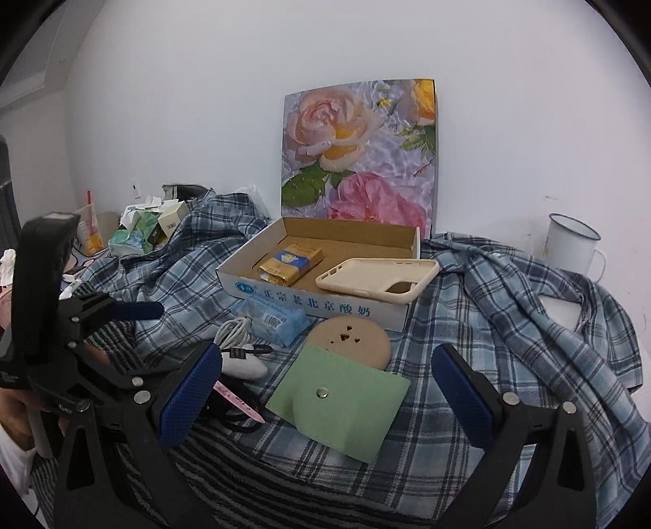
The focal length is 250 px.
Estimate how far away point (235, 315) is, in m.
0.260
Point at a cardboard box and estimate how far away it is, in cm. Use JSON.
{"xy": [342, 239], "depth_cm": 41.5}
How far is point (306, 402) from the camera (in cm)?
17.1
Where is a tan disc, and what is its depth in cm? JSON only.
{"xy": [356, 338], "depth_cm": 22.3}
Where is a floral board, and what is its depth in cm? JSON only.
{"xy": [358, 144], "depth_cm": 38.7}
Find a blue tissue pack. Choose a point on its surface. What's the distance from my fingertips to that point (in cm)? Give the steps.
Where the fingertips would meet: at (327, 340), depth ≈ 12.9 cm
Blue tissue pack: at (276, 324), depth ≈ 23.4 cm
Ahead = object depth - fingertip depth = 23.4 - 12.9 = 10.5 cm
Right of the fingertips ≈ -4.7 cm
Down from the fingertips ≈ 1.4 cm
Total distance = √(ahead² + right² + down²) = √(10.5² + (-4.7)² + 1.4²) = 11.6 cm
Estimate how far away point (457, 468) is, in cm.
11.4
